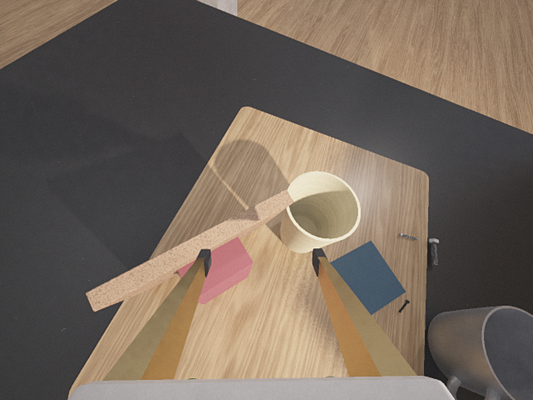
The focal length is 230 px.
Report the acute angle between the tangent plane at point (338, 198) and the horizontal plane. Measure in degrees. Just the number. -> 83
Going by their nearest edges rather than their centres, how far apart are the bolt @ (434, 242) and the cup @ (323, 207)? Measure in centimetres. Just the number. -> 18
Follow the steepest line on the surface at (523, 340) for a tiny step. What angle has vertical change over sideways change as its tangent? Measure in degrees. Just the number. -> 87
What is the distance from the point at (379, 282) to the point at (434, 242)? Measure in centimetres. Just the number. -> 12
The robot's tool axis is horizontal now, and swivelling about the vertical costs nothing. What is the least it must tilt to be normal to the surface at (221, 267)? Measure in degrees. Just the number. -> 90
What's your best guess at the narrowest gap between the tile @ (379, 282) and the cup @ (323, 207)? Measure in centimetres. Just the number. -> 3
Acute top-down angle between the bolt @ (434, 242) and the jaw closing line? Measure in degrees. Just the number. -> 73
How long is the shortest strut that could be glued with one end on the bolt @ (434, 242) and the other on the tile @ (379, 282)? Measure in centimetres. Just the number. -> 6
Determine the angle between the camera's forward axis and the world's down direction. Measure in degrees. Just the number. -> 27
